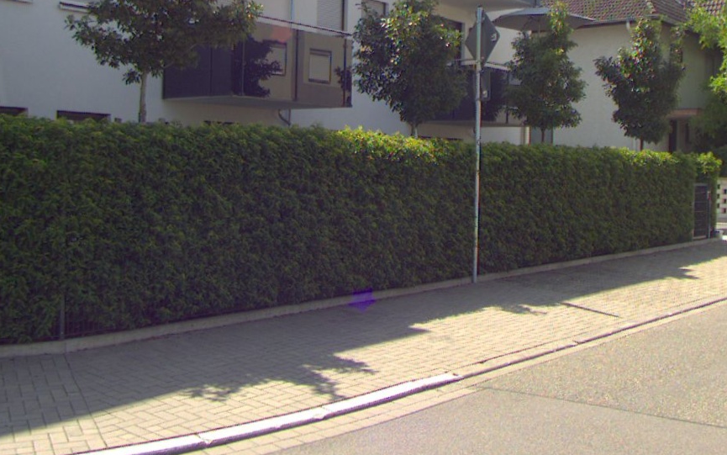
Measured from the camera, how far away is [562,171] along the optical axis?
45.1ft

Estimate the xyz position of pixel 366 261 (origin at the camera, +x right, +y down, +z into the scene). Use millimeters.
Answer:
(31, 394, 10000)

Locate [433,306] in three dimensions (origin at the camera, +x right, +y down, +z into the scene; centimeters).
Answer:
(78, 84, 943)

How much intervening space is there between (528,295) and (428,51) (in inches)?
148

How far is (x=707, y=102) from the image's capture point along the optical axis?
2806 centimetres

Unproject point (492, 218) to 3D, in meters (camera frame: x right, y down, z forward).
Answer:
(1.88, -0.14, 12.24)

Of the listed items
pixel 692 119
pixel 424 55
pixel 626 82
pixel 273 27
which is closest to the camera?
pixel 424 55

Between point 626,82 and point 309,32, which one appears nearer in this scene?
point 309,32

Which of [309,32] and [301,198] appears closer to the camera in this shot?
[301,198]

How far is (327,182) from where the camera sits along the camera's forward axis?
9.47 metres

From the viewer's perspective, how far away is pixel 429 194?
11059 mm

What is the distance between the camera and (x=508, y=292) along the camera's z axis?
10512mm

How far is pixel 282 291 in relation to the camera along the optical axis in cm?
917

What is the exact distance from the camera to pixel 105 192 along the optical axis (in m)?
7.30

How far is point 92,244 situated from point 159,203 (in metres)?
0.80

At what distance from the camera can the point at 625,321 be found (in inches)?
360

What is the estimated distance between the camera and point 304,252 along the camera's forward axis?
30.4 ft

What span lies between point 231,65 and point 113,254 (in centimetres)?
559

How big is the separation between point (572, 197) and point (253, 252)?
7.19m

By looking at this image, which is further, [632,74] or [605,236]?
[632,74]

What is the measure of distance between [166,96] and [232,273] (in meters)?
6.13

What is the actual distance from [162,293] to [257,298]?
1.41 meters

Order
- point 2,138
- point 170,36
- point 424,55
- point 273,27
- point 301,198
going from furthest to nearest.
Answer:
point 273,27
point 424,55
point 301,198
point 170,36
point 2,138
